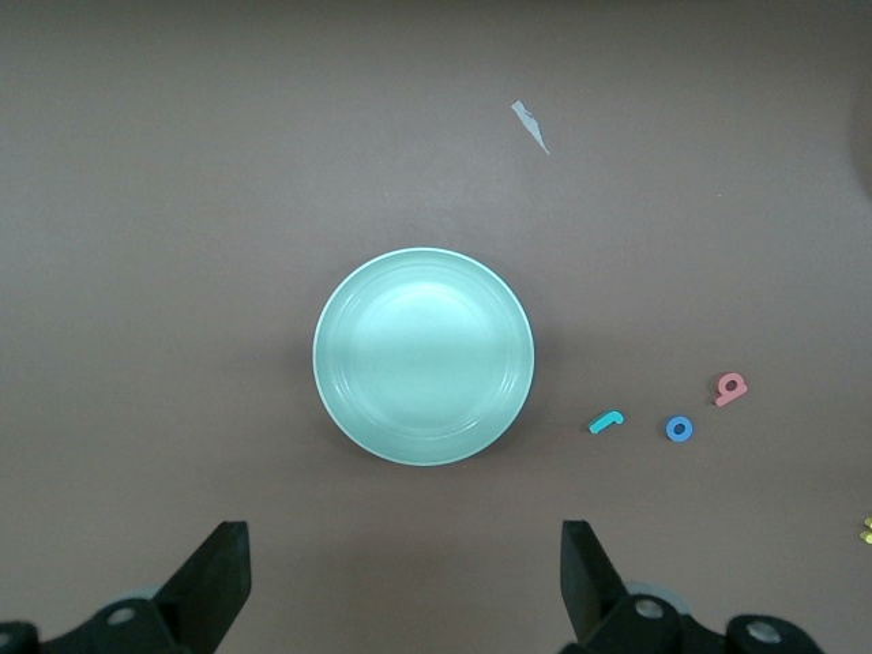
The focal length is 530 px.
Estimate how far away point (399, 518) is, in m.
0.520
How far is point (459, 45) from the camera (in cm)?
46.1
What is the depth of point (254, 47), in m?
0.462
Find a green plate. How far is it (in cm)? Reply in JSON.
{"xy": [423, 353], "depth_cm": 49.5}
